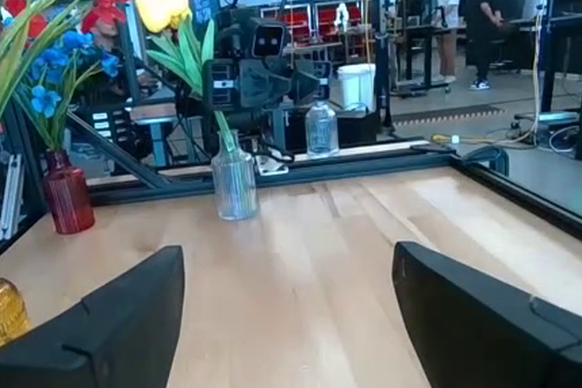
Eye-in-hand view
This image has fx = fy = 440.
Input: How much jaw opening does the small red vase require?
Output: Maybe 6.1 cm.
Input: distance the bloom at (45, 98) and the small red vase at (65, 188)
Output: They're about 14.5 cm apart.
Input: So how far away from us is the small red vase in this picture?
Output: Close to 65.8 cm.
